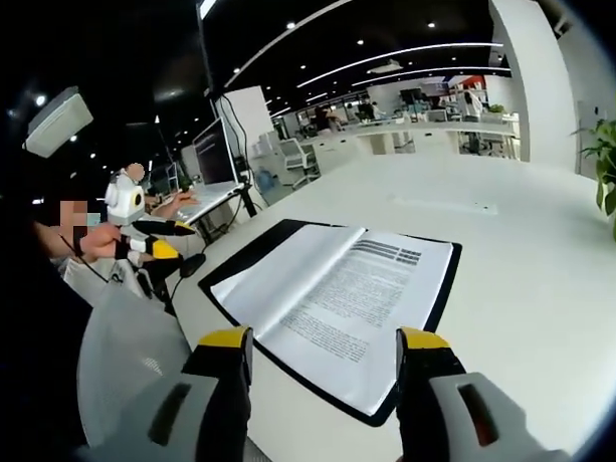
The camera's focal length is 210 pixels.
> Depth check: which is nearer the camera, pixel [233, 175] or pixel [252, 151]?
pixel [233, 175]
> Is the gap between the camera and pixel [372, 153] smaller than 6.2m?
yes
> Which of pixel [276, 119] and pixel [474, 181] is at the greater distance from the camera?
pixel [276, 119]
